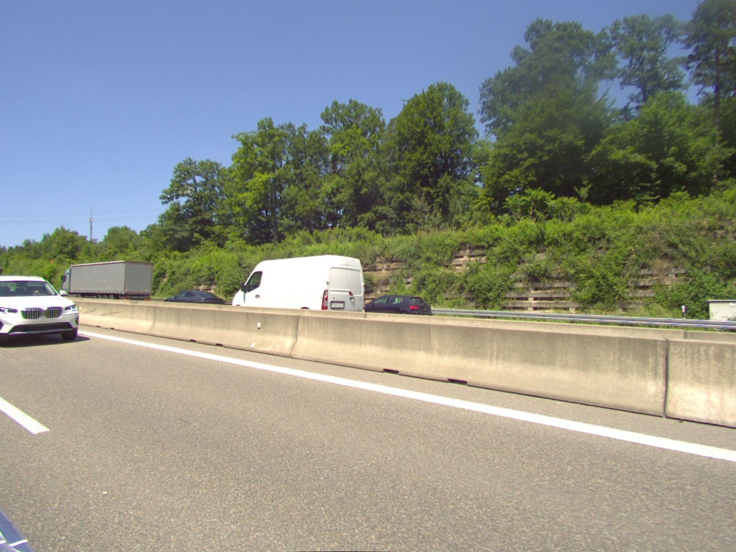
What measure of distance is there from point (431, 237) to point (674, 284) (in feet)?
50.5

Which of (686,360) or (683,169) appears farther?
(683,169)

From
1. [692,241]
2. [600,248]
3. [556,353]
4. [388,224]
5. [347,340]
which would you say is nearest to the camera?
[556,353]

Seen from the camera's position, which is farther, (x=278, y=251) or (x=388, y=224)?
(x=388, y=224)

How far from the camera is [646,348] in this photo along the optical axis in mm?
5344

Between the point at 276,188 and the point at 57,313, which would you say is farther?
the point at 276,188

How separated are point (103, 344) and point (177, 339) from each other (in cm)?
181

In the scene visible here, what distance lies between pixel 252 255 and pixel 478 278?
87.3 feet

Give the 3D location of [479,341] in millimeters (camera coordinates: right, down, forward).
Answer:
(1569, 891, 6575)

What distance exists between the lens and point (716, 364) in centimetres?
492

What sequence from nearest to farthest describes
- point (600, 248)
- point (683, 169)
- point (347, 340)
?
1. point (347, 340)
2. point (600, 248)
3. point (683, 169)

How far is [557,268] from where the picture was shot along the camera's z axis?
28.3m

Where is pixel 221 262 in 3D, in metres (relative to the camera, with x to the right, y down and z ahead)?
(-16.77, -1.43, 51.42)

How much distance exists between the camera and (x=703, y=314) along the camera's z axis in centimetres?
2283

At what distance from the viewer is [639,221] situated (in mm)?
26624

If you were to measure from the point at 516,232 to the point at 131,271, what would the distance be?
31.1 meters

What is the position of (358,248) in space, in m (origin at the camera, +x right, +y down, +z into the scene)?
(-0.83, -2.31, 39.32)

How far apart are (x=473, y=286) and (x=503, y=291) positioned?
1.97 m

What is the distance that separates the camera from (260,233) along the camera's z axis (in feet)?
249

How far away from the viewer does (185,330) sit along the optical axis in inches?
452

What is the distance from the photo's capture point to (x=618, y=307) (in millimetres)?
25931

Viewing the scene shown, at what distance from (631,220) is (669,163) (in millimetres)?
17839

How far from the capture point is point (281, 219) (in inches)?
2748
